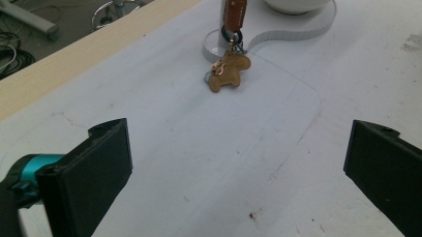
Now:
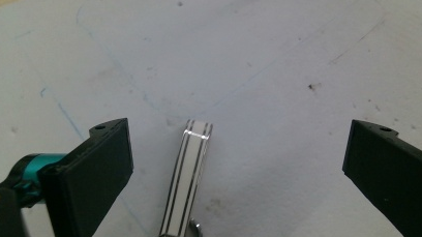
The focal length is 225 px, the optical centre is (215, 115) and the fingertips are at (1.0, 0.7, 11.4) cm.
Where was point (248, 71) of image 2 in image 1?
[185, 210]
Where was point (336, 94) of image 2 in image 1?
[279, 220]
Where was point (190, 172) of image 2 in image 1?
out of view
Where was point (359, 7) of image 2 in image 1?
[296, 98]
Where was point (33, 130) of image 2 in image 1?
out of view
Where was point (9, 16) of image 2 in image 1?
out of view
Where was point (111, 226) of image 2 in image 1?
out of view
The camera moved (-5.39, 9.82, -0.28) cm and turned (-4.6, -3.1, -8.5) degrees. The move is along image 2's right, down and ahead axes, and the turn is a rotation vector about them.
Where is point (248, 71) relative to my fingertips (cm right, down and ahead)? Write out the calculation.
Match in image 1: (185, 210)
Lens distortion: small
Corrected for the turn = (185, 210) rotated by (4.6, 3.1, 8.5) degrees = (186, 185)
Disparity in y = 185 - 71 = 114 px
Pixels from centre = 185 - 115 = 70 px
Depth = (focal length * move down - pixels from centre * move ahead) / disparity = (225 * 9.82 - 70 * (-0.28)) / 114 = (2209.5 - (-19.6)) / 114 = 2229.1 / 114 = 19.6 cm
Right of the camera = (x - centre x) * depth / focal length = (248 - 215) * 19.6 / 225 = 2.9 cm
Down from the camera = (y - centre y) * depth / focal length = (71 - 115) * 19.6 / 225 = -3.8 cm
From the fingertips = (right, down, depth) - fingertips = (2.9, -3.8, 19.6) - (1.0, 0.7, 11.4) = (1.9, -4.5, 8.2) cm
If I closed now, would that point be between the fingertips? no
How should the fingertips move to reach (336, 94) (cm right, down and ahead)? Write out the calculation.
Match in image 1: (279, 220)
Lens distortion: small
Corrected for the turn = (279, 220) rotated by (4.6, 3.1, 8.5) degrees = (275, 209)
Disparity in y = 209 - 94 = 115 px
Pixels from centre = 209 - 115 = 94 px
Depth = (focal length * move down - pixels from centre * move ahead) / disparity = (225 * 9.82 - 94 * (-0.28)) / 115 = (2209.5 - (-26.32)) / 115 = 2235.82 / 115 = 19.4 cm
Right of the camera = (x - centre x) * depth / focal length = (336 - 215) * 19.4 / 225 = 10.4 cm
Down from the camera = (y - centre y) * depth / focal length = (94 - 115) * 19.4 / 225 = -1.8 cm
From the fingertips = (right, down, depth) - fingertips = (10.4, -1.8, 19.4) - (1.0, 0.7, 11.4) = (9.4, -2.5, 8.0) cm
If I closed now, would that point be between the fingertips? no
